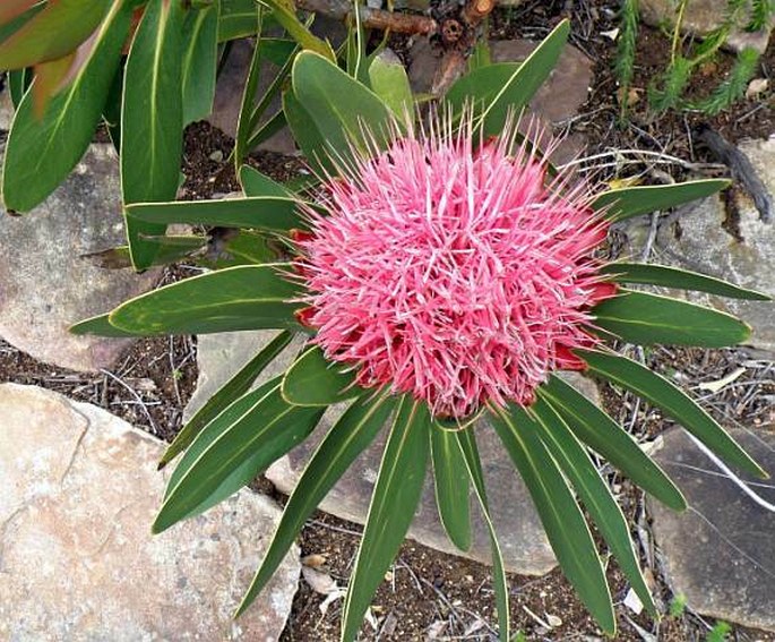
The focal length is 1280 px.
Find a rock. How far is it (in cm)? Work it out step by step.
Pixel: (364, 471)
Endpoints: (198, 362), (551, 553)
Size in the image = sqrt((551 - 198)^2 + (553 - 362)^2) = 401 px
True size ≈ 21.6 cm
Distance from the camera = focal length * true size / size in the image = 1280 * 21.6 / 401 = 68.9 cm
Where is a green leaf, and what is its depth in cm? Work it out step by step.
Pixel: (558, 512)
Endpoints: (508, 408), (614, 632)
Size in the image = sqrt((614 - 508)^2 + (632 - 408)^2) = 248 px
True size ≈ 10.4 cm
Distance from the camera = focal length * true size / size in the image = 1280 * 10.4 / 248 = 53.7 cm
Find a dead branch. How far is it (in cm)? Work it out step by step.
Pixel: (738, 169)
Endpoints: (702, 125), (772, 216)
Size in the image = sqrt((772 - 702)^2 + (216 - 125)^2) = 115 px
True size ≈ 6.0 cm
Distance from the camera = focal length * true size / size in the image = 1280 * 6.0 / 115 = 66.8 cm
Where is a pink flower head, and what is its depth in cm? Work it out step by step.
Pixel: (453, 271)
Endpoints: (303, 259), (613, 289)
Size in the image = sqrt((613 - 303)^2 + (289 - 259)^2) = 311 px
True size ≈ 11.1 cm
Distance from the camera = focal length * true size / size in the image = 1280 * 11.1 / 311 = 45.7 cm
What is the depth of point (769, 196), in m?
0.68
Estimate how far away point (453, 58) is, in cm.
61.9
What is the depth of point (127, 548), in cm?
70.6
